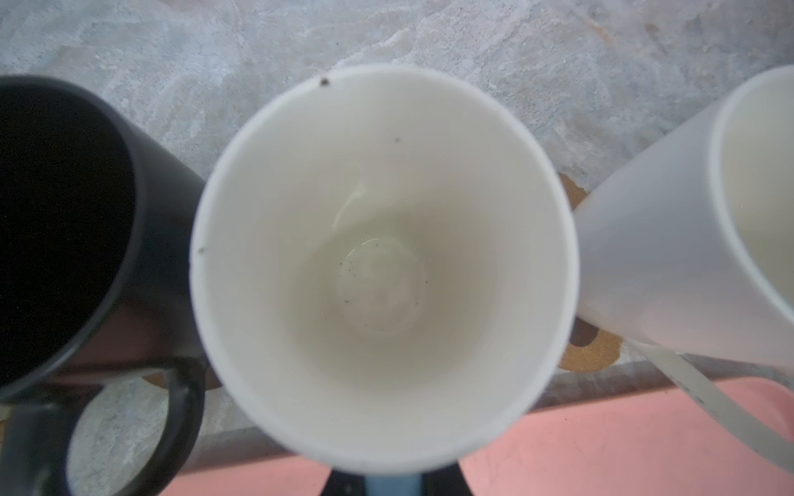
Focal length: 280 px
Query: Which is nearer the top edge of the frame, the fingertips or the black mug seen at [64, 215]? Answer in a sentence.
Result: The black mug seen at [64, 215] is nearer the top of the frame than the fingertips.
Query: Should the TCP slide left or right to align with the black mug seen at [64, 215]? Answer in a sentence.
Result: For alignment with the black mug seen at [64, 215], the direction of travel is left.
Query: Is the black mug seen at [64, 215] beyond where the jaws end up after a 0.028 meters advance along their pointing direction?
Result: yes
